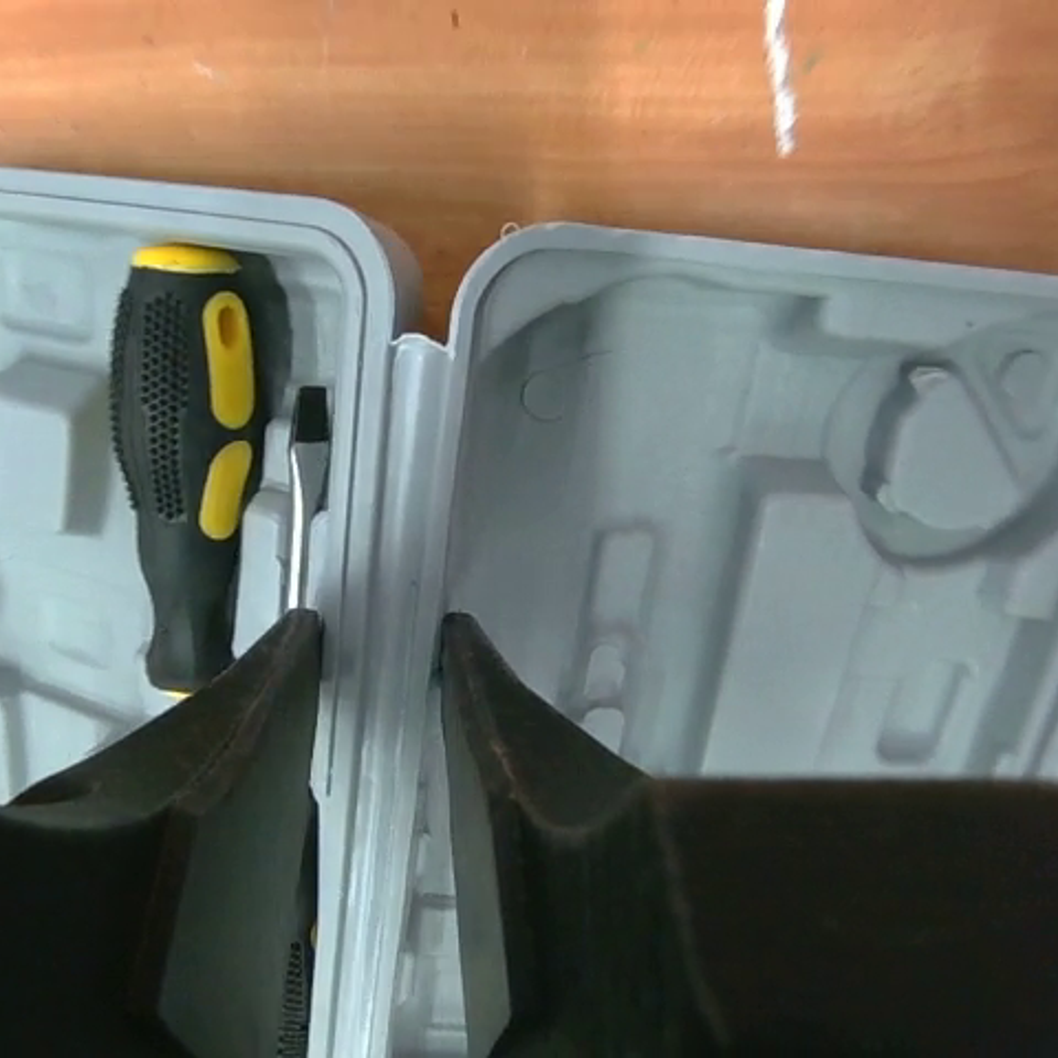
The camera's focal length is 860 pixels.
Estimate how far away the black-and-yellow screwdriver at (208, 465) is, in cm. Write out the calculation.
Physical size ≈ 2.5 cm
Endpoints: (121, 471), (258, 463)
Size in pixels = √((258 - 121)² + (471 - 463)²) = 137 px
Distance from the camera = focal length × physical size / size in pixels = 860 × 2.5 / 137 = 15.7 cm
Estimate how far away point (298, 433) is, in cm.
15.3
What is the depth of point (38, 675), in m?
0.21
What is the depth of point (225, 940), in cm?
7.6
